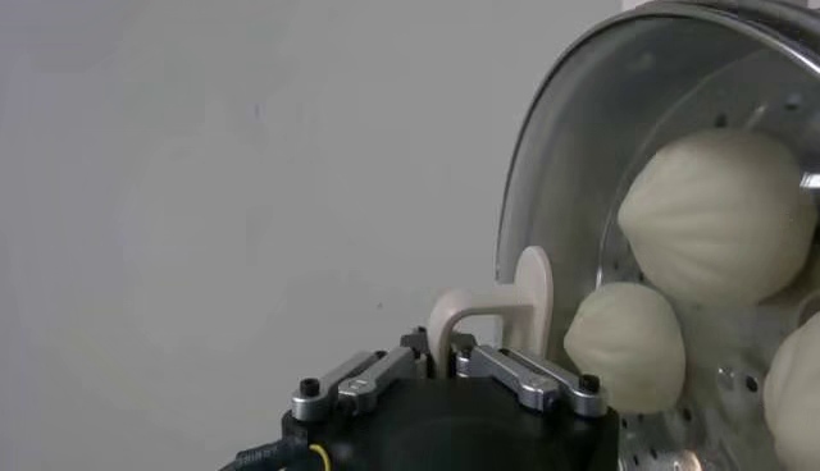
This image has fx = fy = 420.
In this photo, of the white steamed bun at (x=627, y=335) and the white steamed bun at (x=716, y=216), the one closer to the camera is the white steamed bun at (x=716, y=216).
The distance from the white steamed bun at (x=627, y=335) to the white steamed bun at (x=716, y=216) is 3.4 inches.
